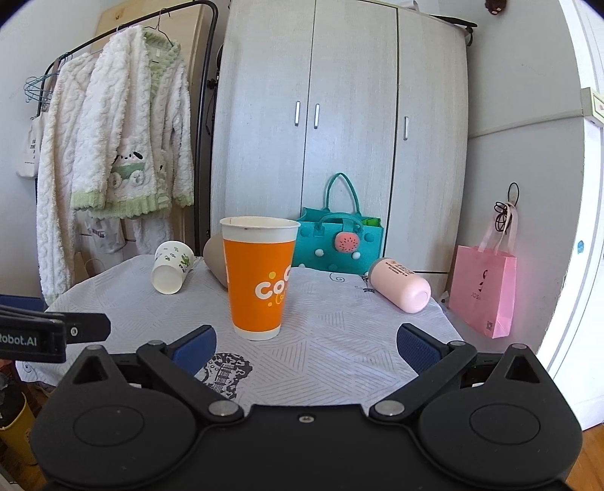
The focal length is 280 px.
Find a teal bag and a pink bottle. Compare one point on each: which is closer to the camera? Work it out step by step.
Teal bag: at (340, 243), depth ≈ 86.4 cm
Pink bottle: at (407, 290), depth ≈ 39.9 cm
Comparison: 39.9 < 86.4
Closer: pink bottle
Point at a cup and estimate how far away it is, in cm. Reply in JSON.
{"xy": [174, 256], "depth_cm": 41.4}
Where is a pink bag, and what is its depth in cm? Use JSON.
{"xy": [483, 287], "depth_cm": 79.9}
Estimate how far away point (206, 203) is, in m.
1.22
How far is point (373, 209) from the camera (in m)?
1.07
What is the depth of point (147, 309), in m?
0.35
